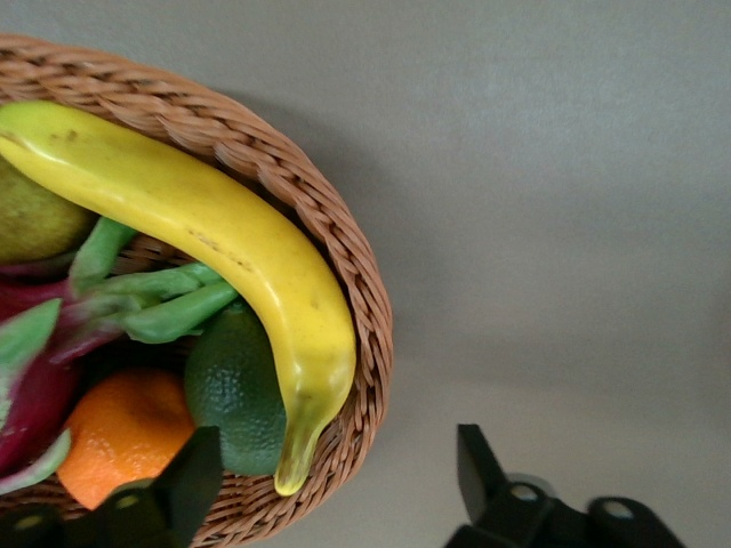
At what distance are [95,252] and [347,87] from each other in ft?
0.48

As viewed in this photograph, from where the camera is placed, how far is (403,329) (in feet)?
0.88

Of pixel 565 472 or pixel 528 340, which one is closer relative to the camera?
pixel 528 340

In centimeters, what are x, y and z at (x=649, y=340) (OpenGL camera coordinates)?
(17.3, -4.0, -27.0)

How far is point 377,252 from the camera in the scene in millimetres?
254

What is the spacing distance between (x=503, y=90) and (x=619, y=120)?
65mm

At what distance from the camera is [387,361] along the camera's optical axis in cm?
19.9

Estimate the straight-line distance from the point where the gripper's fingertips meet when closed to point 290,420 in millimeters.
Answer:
26

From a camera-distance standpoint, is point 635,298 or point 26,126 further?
point 635,298

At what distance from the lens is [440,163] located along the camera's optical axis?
0.785 ft

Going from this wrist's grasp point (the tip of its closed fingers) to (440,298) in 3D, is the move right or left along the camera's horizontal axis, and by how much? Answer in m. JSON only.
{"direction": "right", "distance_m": 0.053}

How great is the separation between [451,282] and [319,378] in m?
0.11

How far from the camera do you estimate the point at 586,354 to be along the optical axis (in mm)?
273

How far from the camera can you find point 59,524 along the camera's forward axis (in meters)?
0.10

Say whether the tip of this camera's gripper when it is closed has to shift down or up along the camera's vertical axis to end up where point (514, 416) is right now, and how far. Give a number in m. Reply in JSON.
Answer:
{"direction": "down", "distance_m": 0.032}

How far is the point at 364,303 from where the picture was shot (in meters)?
0.19

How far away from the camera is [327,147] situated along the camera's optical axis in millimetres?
237

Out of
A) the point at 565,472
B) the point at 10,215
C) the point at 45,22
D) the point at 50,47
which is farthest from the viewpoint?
the point at 565,472

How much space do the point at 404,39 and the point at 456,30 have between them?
0.03 metres

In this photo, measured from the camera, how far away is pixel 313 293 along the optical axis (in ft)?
0.62

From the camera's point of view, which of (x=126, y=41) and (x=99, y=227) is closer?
(x=99, y=227)

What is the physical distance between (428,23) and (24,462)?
27.9 cm

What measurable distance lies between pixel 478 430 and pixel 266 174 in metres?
0.13

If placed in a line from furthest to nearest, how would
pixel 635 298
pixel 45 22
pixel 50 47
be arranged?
pixel 635 298, pixel 45 22, pixel 50 47

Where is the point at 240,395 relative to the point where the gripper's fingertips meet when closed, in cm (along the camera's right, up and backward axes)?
(-4.7, 0.6, -3.4)

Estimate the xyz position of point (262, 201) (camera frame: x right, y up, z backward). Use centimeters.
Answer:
(-4.7, 3.3, -19.7)

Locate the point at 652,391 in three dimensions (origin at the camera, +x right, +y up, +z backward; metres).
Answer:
(0.182, -0.074, -0.281)
